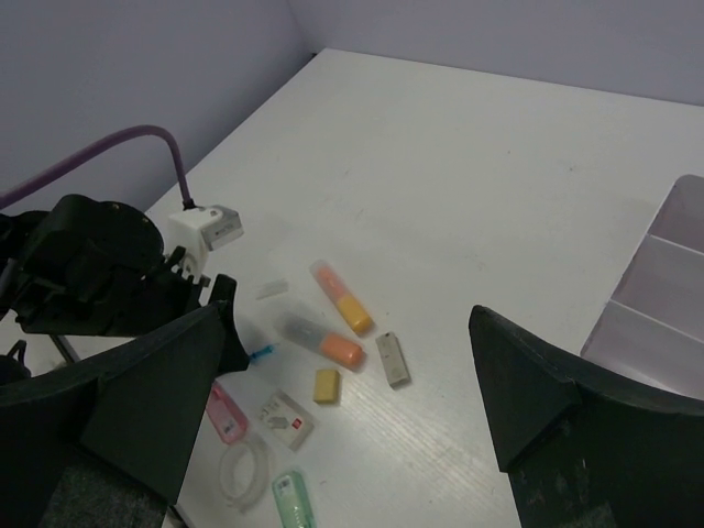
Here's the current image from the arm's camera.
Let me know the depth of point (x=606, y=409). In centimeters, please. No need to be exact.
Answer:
7 centimeters
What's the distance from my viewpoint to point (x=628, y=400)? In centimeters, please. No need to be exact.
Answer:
7 centimeters
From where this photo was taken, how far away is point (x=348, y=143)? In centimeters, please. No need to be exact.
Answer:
67 centimeters
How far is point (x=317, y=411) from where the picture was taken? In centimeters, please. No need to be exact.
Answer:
43 centimeters
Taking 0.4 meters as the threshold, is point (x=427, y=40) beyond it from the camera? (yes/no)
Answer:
Yes
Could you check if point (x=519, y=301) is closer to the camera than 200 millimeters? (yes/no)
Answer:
No
